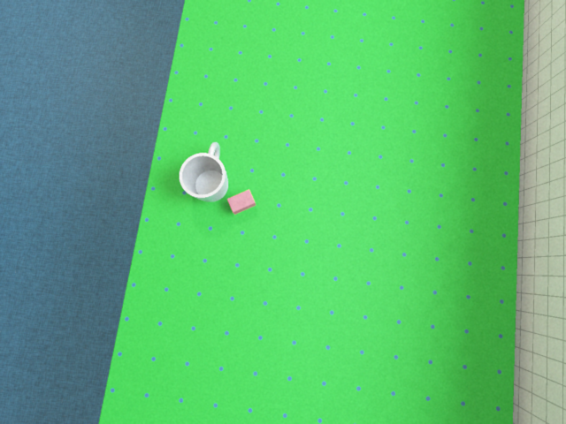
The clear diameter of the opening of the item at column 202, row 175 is 7 centimetres.
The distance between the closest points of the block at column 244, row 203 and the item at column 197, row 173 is 1 centimetre.
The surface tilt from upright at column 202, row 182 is 89 deg.
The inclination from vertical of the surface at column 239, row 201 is 90 deg.
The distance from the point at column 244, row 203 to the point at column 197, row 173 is 10 centimetres.
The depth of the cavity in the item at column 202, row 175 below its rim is 7 centimetres.
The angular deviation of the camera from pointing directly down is 9 deg.
